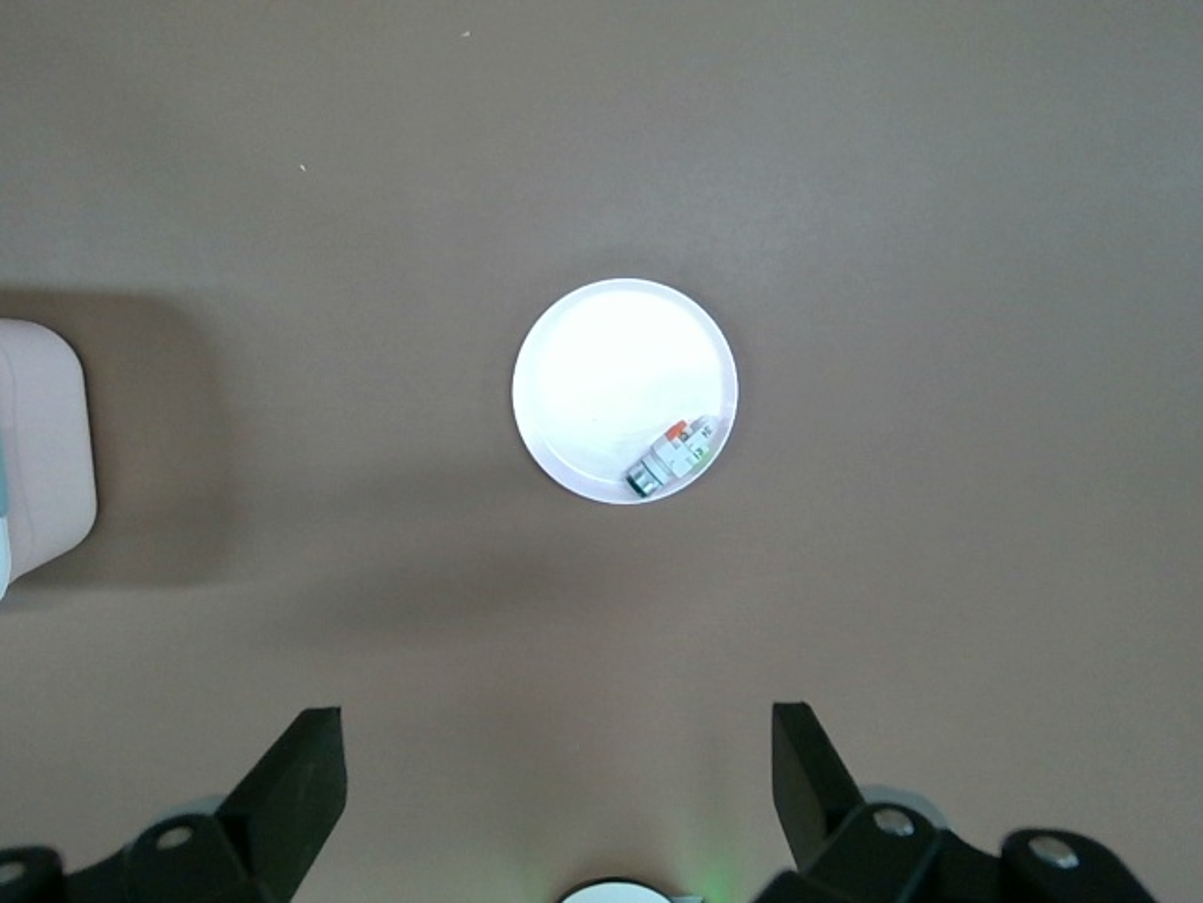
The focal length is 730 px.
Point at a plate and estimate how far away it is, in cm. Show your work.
Pixel: (624, 358)
Endpoints: (625, 279), (625, 503)
Size in the image = 503 − 279 = 224 px
Real size ≈ 18.4 cm
Distance from the camera = focal length × real size / size in the image = 730 × 18.4 / 224 = 60.0 cm
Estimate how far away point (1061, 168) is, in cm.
58.5
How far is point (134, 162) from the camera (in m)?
0.582
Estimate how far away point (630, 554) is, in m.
0.636
